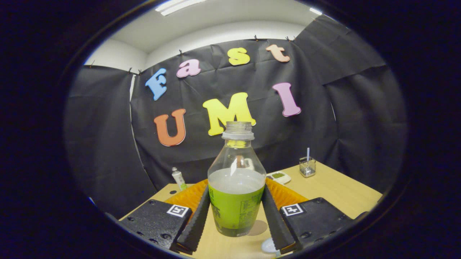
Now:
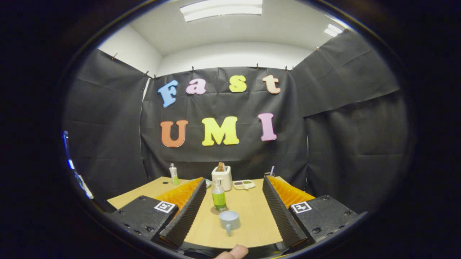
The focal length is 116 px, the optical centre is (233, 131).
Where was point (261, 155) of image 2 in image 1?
[285, 136]
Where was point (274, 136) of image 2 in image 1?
[298, 109]
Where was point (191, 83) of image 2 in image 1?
[181, 67]
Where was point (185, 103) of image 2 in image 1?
[179, 89]
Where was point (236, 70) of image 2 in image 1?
[233, 44]
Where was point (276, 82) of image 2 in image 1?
[282, 51]
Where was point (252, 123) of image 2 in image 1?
[267, 96]
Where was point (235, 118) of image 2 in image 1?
[245, 94]
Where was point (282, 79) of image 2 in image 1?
[288, 48]
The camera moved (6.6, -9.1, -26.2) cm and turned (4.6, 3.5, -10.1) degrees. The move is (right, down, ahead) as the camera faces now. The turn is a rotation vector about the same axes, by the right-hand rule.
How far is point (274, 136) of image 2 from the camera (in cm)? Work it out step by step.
Same point in image 1: (298, 109)
Lens distortion: too large to triangulate
Depth by eye ≈ 105.4 cm
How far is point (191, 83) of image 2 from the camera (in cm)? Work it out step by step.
Same point in image 1: (181, 67)
Lens distortion: too large to triangulate
Depth by eye ≈ 116.1 cm
